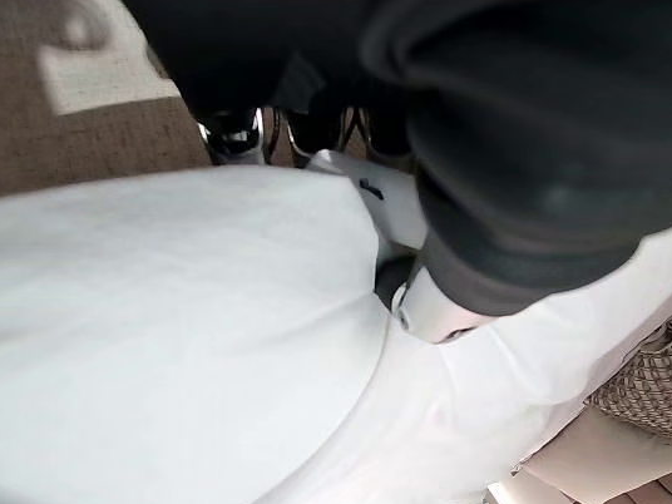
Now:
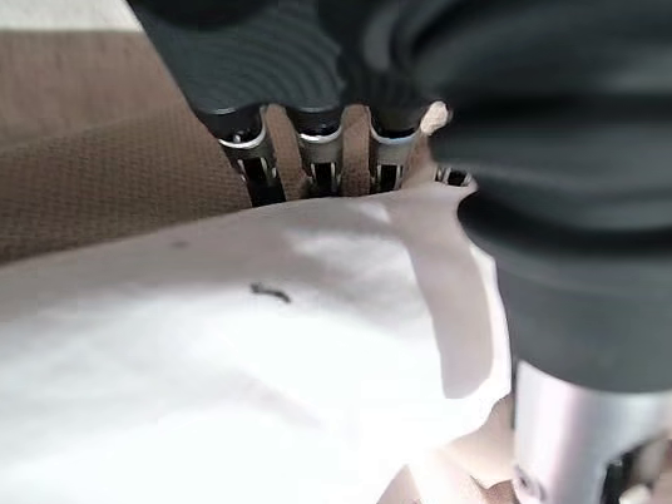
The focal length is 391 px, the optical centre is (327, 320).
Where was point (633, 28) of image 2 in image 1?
on the gripper
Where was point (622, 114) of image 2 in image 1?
on the gripper
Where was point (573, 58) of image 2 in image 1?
on the gripper
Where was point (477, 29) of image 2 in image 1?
on the gripper
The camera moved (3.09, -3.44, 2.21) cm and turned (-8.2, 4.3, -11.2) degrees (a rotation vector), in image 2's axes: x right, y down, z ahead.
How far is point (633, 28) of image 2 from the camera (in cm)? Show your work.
Match in image 1: it moves with the camera, so can't triangulate
Depth: about 5.6 cm
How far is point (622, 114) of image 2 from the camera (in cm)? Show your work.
Match in image 1: it moves with the camera, so can't triangulate
Depth: about 6.1 cm
